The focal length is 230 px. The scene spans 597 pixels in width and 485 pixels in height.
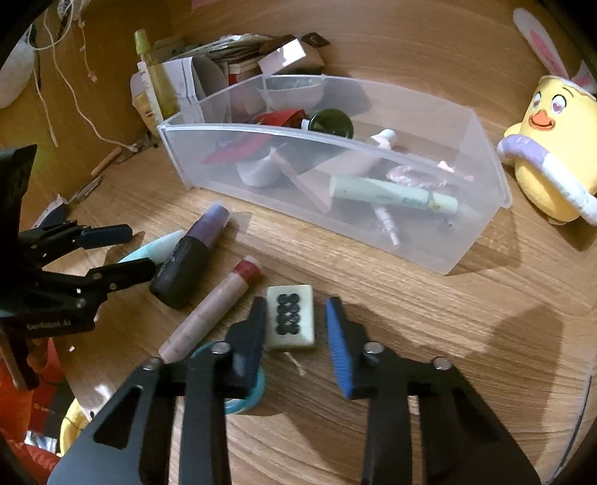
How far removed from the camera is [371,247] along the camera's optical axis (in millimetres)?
153

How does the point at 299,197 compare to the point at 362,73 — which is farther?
the point at 362,73

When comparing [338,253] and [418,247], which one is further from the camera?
[338,253]

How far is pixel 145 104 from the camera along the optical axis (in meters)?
0.274

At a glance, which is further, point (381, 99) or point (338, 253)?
point (381, 99)

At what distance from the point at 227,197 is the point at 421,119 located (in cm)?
21.3

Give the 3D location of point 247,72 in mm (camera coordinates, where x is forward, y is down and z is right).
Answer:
(261, -256, -69)

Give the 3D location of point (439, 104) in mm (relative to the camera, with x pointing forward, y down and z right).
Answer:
(162, -142, 144)

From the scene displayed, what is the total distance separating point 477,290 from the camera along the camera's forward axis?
0.120 metres

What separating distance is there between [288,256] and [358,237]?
1.95 inches

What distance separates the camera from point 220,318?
12.8 centimetres

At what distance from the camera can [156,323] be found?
0.431 ft

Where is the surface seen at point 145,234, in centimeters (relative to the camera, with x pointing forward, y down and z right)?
(18.7, -1.2, -14.2)

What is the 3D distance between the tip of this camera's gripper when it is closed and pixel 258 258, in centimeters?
4.8

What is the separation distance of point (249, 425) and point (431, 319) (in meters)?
0.119

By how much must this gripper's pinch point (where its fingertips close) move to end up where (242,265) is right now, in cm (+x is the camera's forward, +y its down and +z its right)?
(1.3, -2.6, -3.4)

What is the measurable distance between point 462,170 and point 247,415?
252 mm

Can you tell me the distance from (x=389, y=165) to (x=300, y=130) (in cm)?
5.0

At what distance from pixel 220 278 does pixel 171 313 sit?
43 millimetres

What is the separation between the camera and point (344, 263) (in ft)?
0.487

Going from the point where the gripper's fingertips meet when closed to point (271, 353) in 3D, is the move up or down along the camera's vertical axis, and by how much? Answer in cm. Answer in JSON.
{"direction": "down", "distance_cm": 2.2}

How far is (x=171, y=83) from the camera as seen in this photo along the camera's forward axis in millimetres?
252

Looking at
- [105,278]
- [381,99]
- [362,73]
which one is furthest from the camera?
[362,73]

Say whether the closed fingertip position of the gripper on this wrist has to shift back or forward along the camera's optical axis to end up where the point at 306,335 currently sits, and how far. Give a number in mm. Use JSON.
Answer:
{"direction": "back", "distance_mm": 23}

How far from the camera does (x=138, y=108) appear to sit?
282 mm

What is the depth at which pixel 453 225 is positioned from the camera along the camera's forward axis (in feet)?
0.327

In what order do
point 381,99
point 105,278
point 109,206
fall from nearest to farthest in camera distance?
point 105,278, point 381,99, point 109,206
